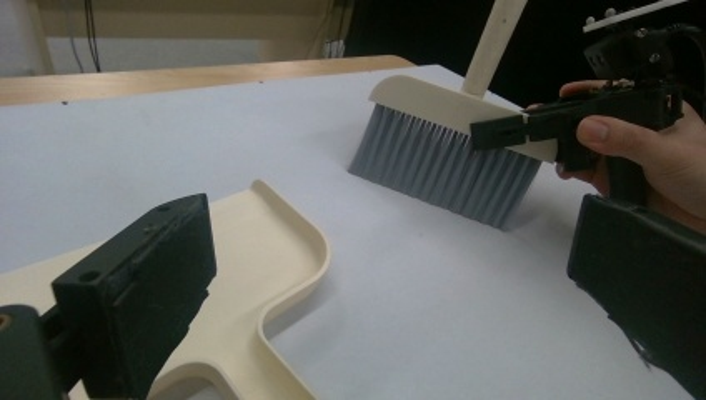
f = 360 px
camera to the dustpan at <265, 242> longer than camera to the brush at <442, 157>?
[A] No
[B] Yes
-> [A]
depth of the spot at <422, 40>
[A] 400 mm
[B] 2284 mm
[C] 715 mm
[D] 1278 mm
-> [D]
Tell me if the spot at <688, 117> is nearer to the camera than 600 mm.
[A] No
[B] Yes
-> [B]
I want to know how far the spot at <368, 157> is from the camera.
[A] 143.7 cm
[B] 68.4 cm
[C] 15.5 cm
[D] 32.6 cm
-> [D]
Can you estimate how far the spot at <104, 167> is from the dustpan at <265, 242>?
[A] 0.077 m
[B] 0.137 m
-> [B]
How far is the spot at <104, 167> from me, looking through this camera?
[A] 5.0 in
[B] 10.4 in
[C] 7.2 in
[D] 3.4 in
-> [B]
